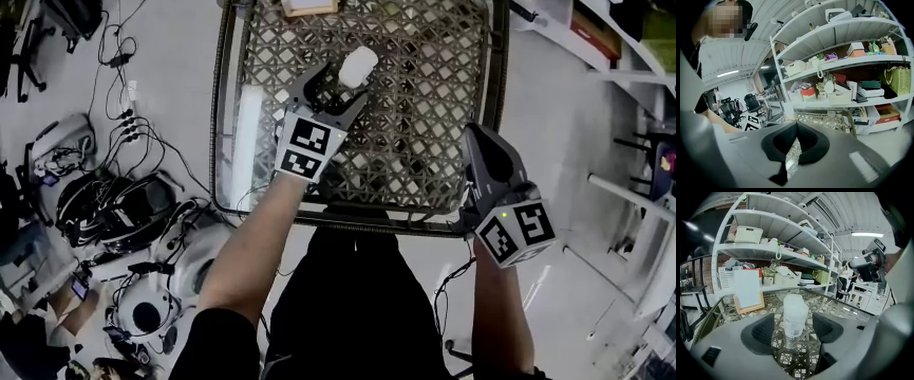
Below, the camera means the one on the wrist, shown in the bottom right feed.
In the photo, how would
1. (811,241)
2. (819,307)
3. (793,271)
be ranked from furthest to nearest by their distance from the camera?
(811,241)
(793,271)
(819,307)

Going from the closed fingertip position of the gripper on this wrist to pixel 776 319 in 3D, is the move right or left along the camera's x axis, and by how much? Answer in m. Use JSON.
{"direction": "left", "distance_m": 0.071}

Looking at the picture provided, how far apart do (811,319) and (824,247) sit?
134.6 cm

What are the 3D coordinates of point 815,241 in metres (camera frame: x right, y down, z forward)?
(0.347, -0.794, 0.789)

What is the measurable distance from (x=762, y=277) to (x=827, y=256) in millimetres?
1603

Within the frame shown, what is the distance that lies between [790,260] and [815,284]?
2.111ft

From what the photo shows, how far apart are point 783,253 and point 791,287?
399 mm

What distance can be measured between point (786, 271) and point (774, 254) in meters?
0.284

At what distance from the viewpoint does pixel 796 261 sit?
3.156 ft

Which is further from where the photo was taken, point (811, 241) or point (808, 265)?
point (808, 265)

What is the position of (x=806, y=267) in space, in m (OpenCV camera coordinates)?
(0.318, -0.544, 1.560)

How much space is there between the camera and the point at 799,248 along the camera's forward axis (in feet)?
4.047

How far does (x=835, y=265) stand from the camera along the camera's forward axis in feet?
6.356

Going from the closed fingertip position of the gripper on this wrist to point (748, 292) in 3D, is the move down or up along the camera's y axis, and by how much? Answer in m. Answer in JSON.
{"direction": "up", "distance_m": 0.033}

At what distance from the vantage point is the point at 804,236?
733 millimetres

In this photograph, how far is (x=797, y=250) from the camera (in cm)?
128.0

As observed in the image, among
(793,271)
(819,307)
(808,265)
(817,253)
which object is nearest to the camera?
(819,307)

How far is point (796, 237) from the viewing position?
77.9cm

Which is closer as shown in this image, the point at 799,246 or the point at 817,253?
the point at 799,246

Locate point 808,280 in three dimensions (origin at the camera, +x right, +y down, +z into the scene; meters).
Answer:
(0.218, -0.098, 0.935)

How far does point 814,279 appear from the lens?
48.12 inches

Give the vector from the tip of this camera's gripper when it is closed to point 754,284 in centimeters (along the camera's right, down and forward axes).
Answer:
(-15.7, -5.8, 6.4)

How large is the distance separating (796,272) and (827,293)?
5.856 feet

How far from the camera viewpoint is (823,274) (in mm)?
1128

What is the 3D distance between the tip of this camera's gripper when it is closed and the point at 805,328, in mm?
77

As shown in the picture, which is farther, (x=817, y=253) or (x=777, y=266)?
(x=817, y=253)

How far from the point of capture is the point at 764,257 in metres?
0.791
